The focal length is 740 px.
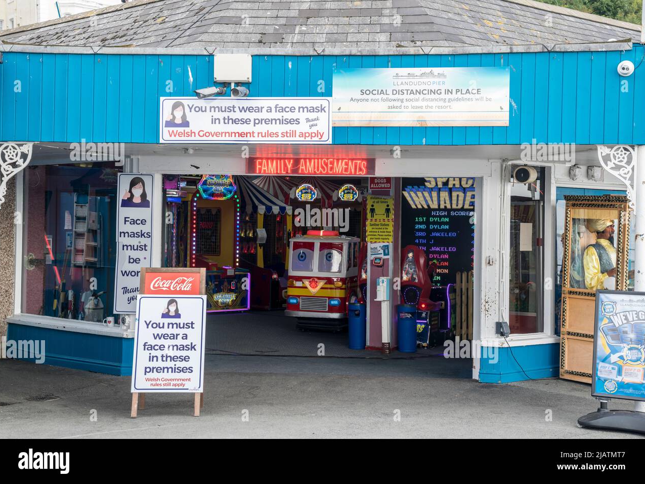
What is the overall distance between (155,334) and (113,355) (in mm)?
2512

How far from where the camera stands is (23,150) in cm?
807

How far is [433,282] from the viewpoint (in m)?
12.6

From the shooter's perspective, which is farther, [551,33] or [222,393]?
[551,33]

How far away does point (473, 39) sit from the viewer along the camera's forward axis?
32.3ft

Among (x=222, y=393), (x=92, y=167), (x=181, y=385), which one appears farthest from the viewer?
(x=92, y=167)

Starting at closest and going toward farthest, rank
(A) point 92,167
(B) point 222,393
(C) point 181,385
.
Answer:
(C) point 181,385 → (B) point 222,393 → (A) point 92,167

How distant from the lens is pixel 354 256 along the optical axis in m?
14.6

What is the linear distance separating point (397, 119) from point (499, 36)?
343 cm

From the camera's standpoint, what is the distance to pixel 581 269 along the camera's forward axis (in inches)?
369

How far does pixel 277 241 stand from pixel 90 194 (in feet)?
27.8

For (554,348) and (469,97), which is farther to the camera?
(554,348)

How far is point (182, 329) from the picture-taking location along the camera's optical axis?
7.33 metres

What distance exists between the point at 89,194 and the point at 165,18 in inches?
115

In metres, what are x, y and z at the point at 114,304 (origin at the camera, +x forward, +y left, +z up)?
(9.45, 2.66, -0.79)

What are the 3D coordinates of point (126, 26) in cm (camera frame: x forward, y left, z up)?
(1159, 308, 339)

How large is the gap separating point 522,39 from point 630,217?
114 inches

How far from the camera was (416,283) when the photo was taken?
1191cm

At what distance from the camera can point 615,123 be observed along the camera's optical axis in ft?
25.0

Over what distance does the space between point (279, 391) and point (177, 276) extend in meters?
2.15

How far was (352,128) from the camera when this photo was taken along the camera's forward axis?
314 inches

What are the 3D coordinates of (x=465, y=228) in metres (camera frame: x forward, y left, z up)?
(12.46, -2.42, 0.23)

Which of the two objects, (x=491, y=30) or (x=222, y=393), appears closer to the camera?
(x=222, y=393)
